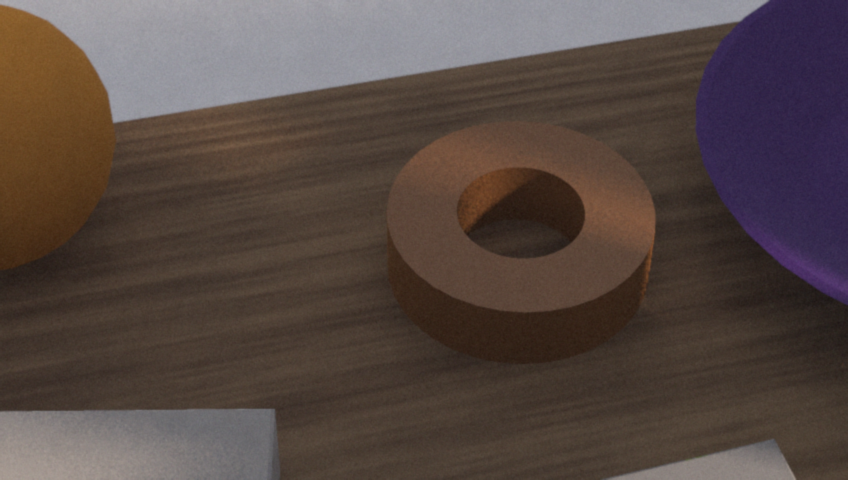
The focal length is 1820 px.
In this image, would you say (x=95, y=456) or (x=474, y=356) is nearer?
(x=95, y=456)

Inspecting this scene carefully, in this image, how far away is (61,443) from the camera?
0.40 meters

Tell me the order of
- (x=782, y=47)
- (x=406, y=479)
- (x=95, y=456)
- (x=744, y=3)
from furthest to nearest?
(x=744, y=3), (x=782, y=47), (x=406, y=479), (x=95, y=456)

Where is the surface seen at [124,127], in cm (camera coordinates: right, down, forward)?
(-8.2, -3.1, 50.1)

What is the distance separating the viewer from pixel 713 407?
433 millimetres

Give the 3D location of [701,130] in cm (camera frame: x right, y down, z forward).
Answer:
(7.2, -2.8, 46.9)

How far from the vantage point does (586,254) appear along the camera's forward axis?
0.44 meters

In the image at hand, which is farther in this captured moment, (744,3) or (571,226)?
(744,3)

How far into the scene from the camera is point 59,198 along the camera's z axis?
0.43 m

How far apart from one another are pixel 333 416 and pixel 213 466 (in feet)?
0.15

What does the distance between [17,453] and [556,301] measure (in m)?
0.13

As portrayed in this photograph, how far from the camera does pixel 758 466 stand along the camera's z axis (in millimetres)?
327

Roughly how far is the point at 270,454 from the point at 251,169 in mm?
117

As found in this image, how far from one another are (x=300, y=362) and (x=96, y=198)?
65 mm

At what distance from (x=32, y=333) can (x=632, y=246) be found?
0.489ft

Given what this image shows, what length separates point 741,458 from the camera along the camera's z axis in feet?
1.08

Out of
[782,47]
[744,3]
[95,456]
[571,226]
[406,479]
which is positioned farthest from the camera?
[744,3]

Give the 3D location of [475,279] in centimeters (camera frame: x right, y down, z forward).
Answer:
(1.2, 0.9, 43.6)

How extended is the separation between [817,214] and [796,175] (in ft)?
0.04

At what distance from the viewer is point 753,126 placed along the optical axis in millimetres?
482

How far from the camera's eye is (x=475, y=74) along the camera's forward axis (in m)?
0.52

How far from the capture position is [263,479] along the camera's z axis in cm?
38.9
